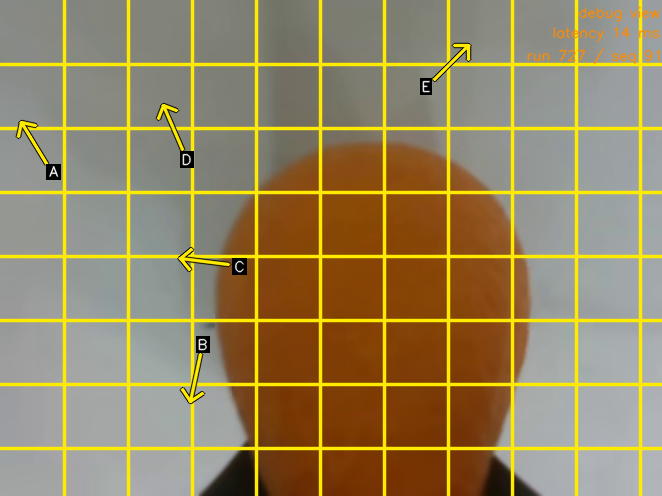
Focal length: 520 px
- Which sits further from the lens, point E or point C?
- Point C.
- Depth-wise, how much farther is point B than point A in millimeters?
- ~29 mm.
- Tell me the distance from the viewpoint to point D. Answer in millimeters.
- ~140 mm.
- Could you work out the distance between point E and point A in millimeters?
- ~121 mm.
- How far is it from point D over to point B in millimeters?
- ~96 mm.
